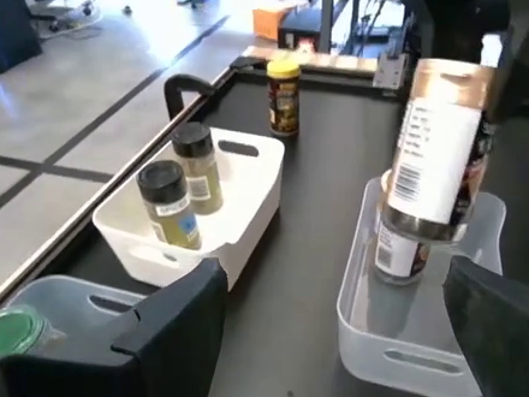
**Question:** Suppose a half-photo thumbnail must exclude the lid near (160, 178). Which half, right or left, should it show?
**Answer:** Right

**Question:** Would the lid be right of centre in a horizontally flipped copy of this image?
**Answer:** Yes

